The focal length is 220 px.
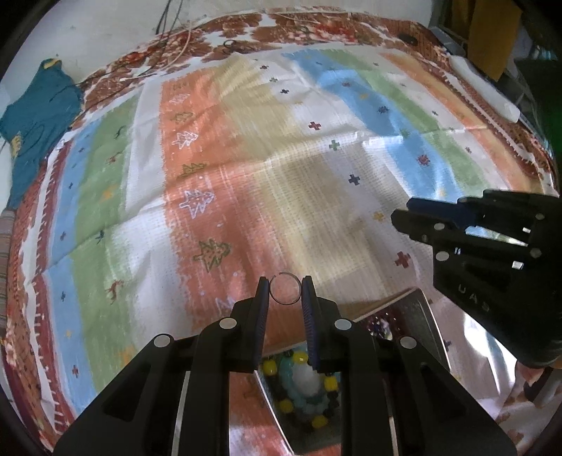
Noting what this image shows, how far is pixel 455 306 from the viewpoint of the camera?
0.18 meters

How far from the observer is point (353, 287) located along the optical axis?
0.699ft

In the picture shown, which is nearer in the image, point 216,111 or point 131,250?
point 131,250

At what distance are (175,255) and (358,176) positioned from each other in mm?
245

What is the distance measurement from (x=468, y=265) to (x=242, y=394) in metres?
0.21

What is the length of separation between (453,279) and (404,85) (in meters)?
0.56

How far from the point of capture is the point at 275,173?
26.5cm

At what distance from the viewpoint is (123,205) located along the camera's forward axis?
24.1 centimetres

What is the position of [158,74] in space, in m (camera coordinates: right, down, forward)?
(-0.355, -0.441, 0.405)

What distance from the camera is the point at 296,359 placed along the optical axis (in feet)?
0.57

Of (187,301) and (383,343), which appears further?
(187,301)

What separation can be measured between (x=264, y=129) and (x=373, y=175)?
17.0 cm

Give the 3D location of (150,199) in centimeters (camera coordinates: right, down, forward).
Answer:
(-17.6, -4.1, 24.0)

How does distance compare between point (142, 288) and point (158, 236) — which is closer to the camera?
point (142, 288)

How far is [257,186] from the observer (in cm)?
25.9

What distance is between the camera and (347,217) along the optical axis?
24.3cm

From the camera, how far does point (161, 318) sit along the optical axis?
186 millimetres

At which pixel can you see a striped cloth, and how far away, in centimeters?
(218, 182), 25.3 centimeters
